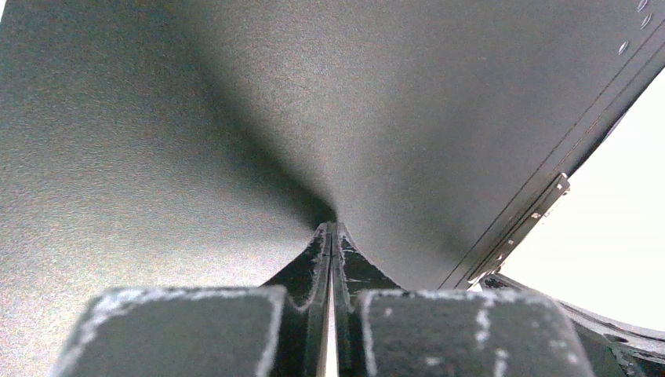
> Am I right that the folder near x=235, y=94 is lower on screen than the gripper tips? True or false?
False
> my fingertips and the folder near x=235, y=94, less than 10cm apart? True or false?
True
